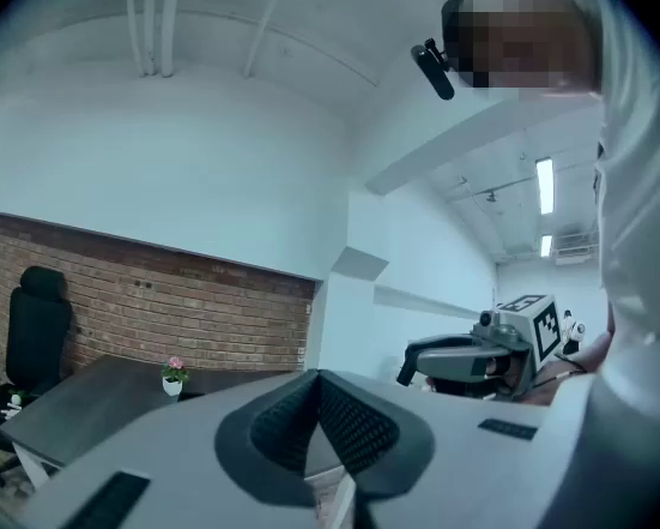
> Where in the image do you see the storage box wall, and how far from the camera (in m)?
storage box wall not visible
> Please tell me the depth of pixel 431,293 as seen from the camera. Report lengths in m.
2.02 meters
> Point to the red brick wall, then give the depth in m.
205,316, 0.90 meters
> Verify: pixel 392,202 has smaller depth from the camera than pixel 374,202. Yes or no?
no
